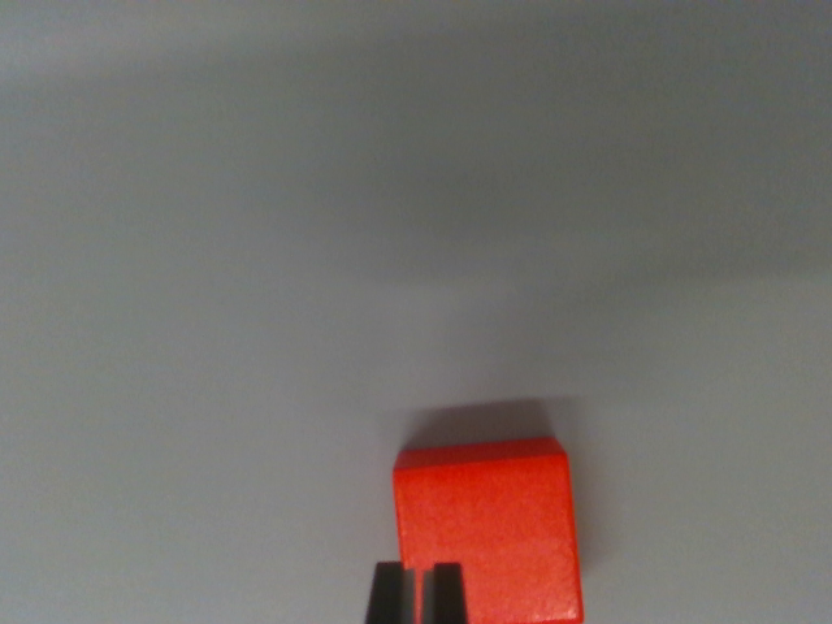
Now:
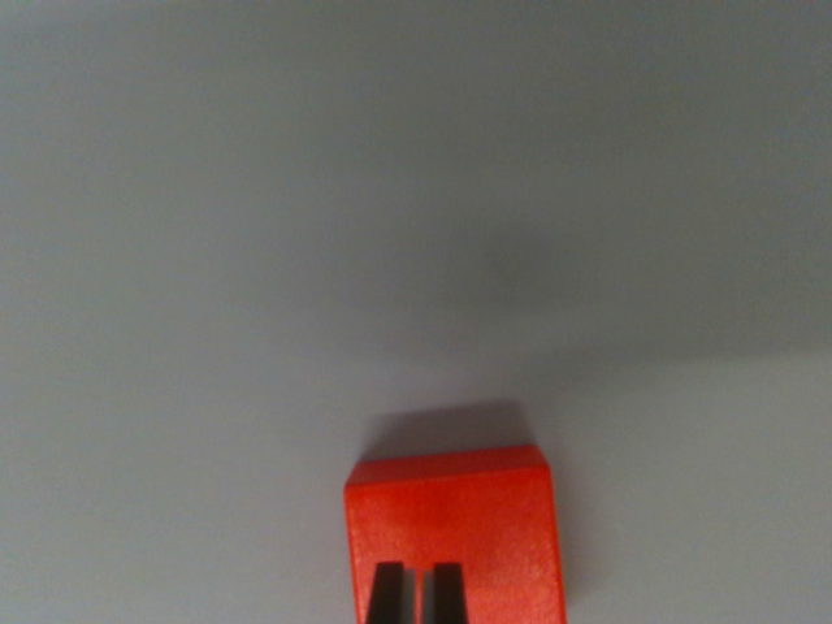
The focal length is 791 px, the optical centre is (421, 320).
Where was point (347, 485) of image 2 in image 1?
[395, 469]
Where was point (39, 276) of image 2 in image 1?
[131, 291]
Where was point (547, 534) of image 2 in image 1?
[565, 512]
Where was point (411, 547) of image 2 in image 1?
[450, 522]
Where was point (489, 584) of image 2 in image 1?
[515, 553]
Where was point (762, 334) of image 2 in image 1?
[750, 341]
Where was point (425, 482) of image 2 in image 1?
[462, 467]
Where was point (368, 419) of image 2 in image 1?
[410, 413]
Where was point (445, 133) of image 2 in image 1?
[477, 169]
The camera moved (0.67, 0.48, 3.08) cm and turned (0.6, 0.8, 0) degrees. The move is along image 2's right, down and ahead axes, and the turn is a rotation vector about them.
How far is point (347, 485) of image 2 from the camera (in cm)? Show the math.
Match in image 1: (395, 469)
Lens distortion: small
With the camera's turn undone = (395, 469) rotated by (-0.6, -0.8, 0) degrees = (384, 478)
Disparity in x = 384 − 347 = 37 px
Pixels from centre = 384 − 421 = -37 px
Depth = (focal length × move right − pixels from centre × move ahead) ÷ disparity = (791 × 0.67 − (-37) × 3.08) ÷ 37 = (529.97 − (-113.96)) ÷ 37 = 643.93 ÷ 37 = 17.4 cm
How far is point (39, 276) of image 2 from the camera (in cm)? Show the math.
Match in image 1: (131, 291)
Lens distortion: small
With the camera's turn undone = (131, 291) rotated by (-0.6, -0.8, 0) degrees = (119, 299)
Disparity in x = 119 − 39 = 80 px
Pixels from centre = 119 − 421 = -302 px
Depth = (focal length × move right − pixels from centre × move ahead) ÷ disparity = (791 × 0.67 − (-302) × 3.08) ÷ 80 = (529.97 − (-930.16)) ÷ 80 = 1460.13 ÷ 80 = 18.3 cm
